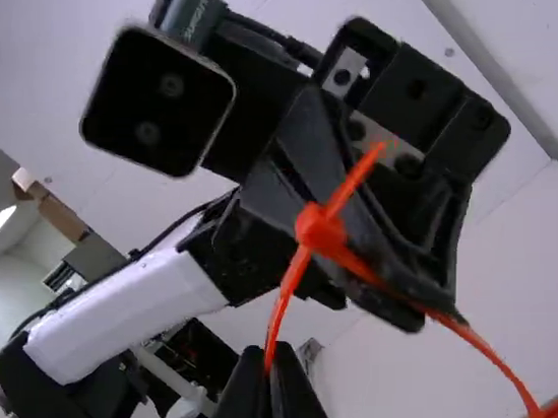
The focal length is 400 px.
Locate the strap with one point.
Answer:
(285, 296)

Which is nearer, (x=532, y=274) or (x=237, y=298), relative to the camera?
(x=237, y=298)

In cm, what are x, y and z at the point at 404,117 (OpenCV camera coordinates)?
(4.3, -3.2, 14.0)

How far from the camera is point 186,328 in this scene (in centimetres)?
188.1

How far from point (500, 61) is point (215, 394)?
184.0 centimetres

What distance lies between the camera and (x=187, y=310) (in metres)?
0.27

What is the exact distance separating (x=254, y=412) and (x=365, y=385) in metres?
0.73

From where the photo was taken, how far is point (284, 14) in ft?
2.37

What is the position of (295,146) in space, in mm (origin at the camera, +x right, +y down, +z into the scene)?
(5, -19, 120)

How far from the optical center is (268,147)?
13.8 cm

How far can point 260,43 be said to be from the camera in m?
0.20

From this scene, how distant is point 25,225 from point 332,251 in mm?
6061

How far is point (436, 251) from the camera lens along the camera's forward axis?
0.09m

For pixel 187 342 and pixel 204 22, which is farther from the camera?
pixel 187 342

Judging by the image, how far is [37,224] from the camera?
525.5cm

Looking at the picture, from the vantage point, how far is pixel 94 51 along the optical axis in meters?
0.73

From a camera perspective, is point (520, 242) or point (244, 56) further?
point (520, 242)

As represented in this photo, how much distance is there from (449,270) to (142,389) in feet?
1.28
